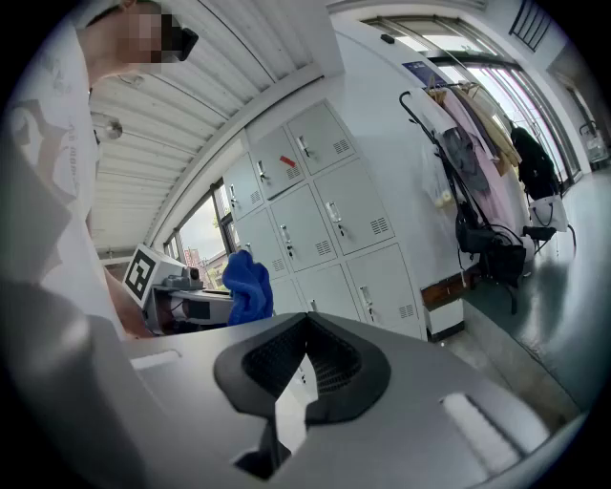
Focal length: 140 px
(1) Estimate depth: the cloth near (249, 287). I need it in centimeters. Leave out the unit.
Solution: 13.7
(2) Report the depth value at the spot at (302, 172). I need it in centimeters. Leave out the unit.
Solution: 73.5
